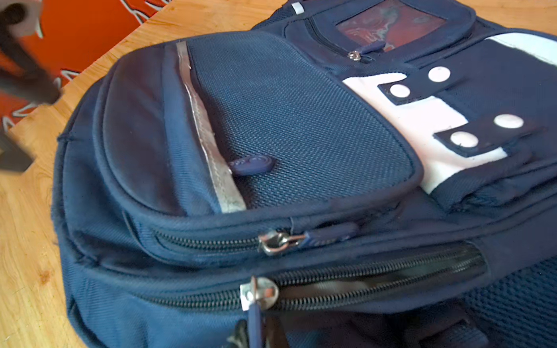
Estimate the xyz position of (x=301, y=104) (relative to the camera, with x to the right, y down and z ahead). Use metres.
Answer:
(0.014, -0.041, 0.170)

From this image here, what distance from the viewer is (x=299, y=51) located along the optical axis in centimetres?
22.0

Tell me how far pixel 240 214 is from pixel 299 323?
4.7cm

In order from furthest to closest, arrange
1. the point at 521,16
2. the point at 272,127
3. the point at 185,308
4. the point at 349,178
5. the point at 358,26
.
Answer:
the point at 521,16 → the point at 358,26 → the point at 272,127 → the point at 349,178 → the point at 185,308

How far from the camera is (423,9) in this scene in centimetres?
28.8

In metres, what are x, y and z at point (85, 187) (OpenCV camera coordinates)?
(-0.102, 0.007, 0.133)

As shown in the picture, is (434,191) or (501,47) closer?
(434,191)

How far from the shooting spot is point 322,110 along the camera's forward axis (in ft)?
0.54

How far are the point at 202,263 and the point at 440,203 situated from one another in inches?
4.52

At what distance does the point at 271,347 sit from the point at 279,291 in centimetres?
2.8

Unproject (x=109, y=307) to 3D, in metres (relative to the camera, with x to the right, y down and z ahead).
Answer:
(-0.081, 0.060, 0.121)

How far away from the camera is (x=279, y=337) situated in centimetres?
7.9

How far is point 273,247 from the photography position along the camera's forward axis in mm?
109

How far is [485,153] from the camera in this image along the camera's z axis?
0.484ft

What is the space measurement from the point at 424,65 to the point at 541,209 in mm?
126

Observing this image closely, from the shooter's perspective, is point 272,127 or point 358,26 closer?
point 272,127

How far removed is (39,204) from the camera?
1.099 ft

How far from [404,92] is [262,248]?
14.6 cm

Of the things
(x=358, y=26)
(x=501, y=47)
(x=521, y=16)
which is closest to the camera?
(x=501, y=47)

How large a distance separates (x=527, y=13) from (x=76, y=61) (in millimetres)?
751

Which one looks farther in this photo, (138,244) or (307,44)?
(307,44)

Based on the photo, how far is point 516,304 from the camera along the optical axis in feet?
0.46

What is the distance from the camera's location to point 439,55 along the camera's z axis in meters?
0.22
